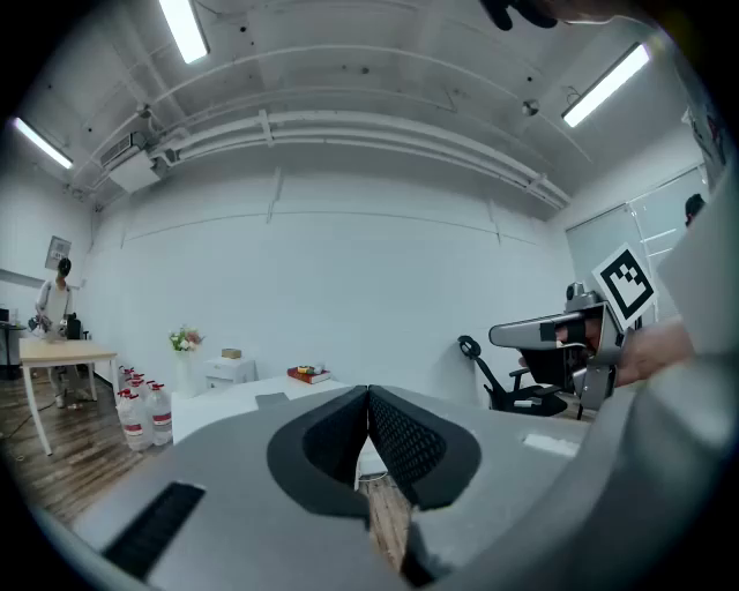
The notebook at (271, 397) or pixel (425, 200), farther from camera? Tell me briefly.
I'd go with pixel (425, 200).
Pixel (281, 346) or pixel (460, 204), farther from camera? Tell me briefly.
I'd go with pixel (460, 204).
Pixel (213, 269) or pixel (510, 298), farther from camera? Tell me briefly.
I'd go with pixel (510, 298).
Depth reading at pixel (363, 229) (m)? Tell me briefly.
Its depth is about 1.6 metres.
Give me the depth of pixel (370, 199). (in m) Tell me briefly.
Close to 1.6 metres.
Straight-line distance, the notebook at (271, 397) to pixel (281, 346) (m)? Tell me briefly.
It comes to 0.6 metres.
